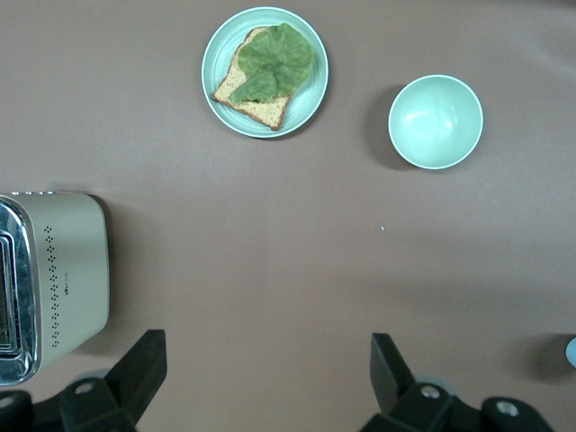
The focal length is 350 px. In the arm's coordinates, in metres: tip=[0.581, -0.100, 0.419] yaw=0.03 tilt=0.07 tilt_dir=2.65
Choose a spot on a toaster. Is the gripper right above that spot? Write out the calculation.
Toaster: at (55, 274)
Where the gripper would land: (300, 243)
Error right in the image ≈ -0.330 m
Error up in the image ≈ -0.022 m
Image right, in the arm's axes = (cos(yaw), sin(yaw)) = (cos(0.03), sin(0.03)) = (1.000, 0.030)
Image up, in the arm's axes = (-sin(yaw), cos(yaw)) = (-0.030, 1.000)
Move = error right × image right + error up × image up = -0.330 × (1.000, 0.030) + (-0.022) × (-0.030, 1.000) = (-0.329, -0.032) m
New position = tip + move = (0.581, -0.100) + (-0.329, -0.032) = (0.252, -0.132) m
Length of the move = √((-0.329)² + (-0.032)²) = 0.331 m
Lined up (within 0.02 m)? 0.331 ≥ 0.02, so no
